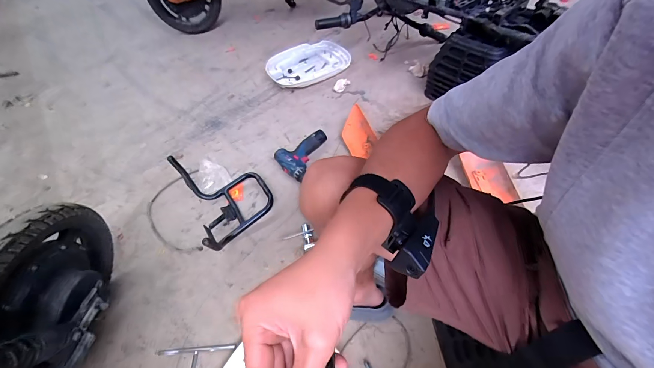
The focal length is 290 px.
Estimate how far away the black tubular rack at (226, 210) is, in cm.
84.9
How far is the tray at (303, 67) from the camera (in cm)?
131.0
